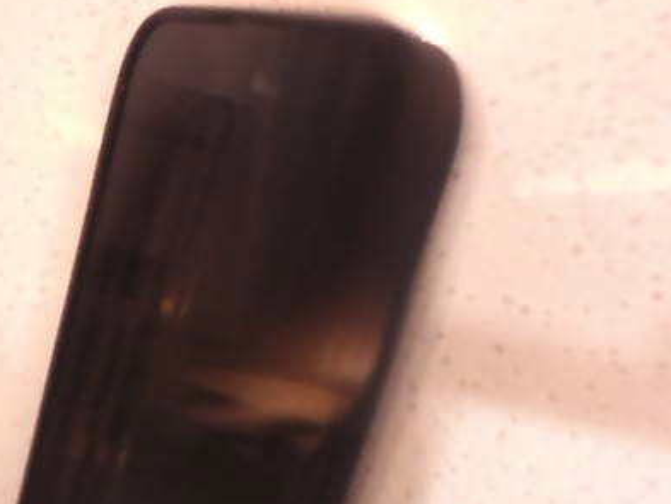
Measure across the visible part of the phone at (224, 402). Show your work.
Physical size ≈ 6.2 cm
Endpoints: (55, 360), (363, 437)
Size in pixels = √((363 - 55)² + (437 - 360)²) = 317 px
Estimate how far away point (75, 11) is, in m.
0.15
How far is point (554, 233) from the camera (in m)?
0.13
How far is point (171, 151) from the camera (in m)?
0.14
